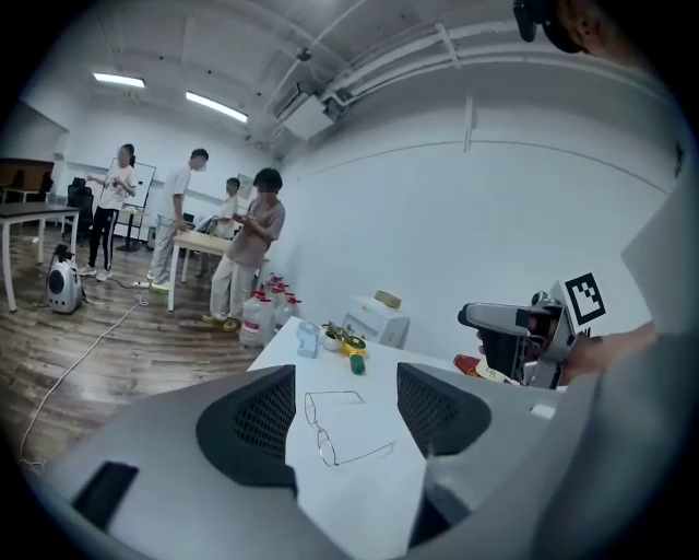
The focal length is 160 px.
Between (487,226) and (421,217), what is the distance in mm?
455

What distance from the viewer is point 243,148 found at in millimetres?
3250

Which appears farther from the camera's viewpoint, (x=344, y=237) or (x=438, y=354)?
(x=344, y=237)

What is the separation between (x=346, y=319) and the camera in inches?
39.50

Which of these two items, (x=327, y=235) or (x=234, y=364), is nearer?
(x=234, y=364)

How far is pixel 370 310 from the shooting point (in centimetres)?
88.8

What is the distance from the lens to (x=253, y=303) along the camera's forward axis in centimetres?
137.7

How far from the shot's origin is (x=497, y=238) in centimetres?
74.5

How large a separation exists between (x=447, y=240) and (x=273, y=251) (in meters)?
2.87

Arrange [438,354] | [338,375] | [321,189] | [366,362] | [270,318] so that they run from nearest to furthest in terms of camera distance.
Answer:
[338,375], [366,362], [438,354], [270,318], [321,189]

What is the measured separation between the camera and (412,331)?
1.02m

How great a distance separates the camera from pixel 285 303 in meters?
1.59

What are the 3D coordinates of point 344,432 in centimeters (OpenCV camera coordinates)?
(-0.8, 28.0, 24.1)

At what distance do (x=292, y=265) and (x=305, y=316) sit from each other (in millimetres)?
832

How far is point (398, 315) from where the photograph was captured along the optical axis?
0.89 m

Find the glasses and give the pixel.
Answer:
(327, 447)

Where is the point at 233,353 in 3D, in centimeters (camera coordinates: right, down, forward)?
(-103.0, 65.7, 122.9)

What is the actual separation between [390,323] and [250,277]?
1.38 metres
